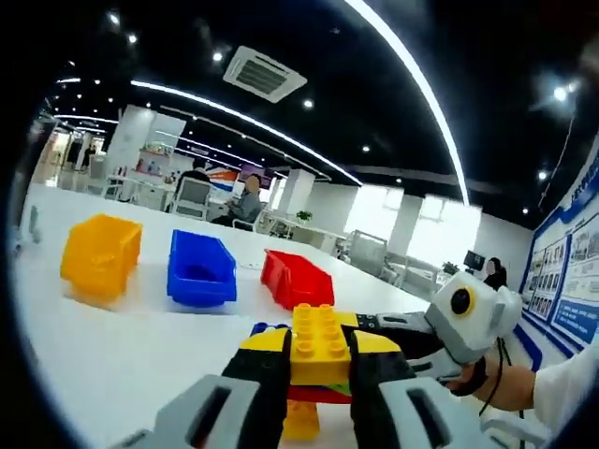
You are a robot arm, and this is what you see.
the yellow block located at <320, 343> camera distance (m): 0.1
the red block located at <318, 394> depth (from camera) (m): 0.1
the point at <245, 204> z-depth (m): 2.5
